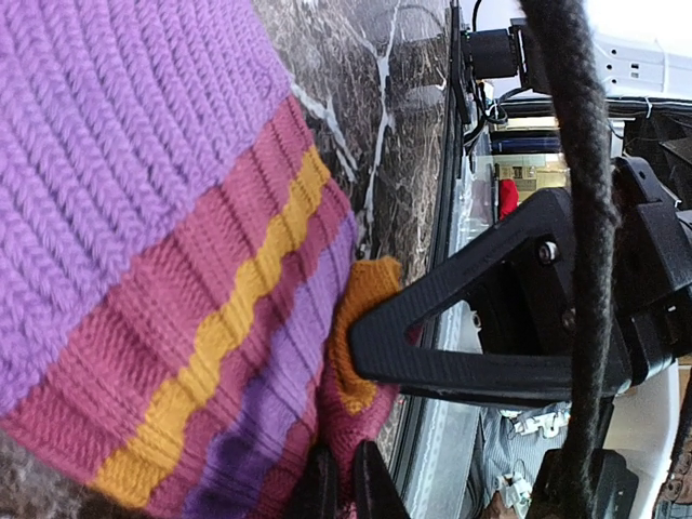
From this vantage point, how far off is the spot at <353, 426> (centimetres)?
9.0

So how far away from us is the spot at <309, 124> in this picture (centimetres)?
10.5

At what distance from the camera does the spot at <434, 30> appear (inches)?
11.0

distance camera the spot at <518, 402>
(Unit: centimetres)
9.5

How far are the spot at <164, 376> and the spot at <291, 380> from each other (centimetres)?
3.8

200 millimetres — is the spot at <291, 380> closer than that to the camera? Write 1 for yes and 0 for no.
1

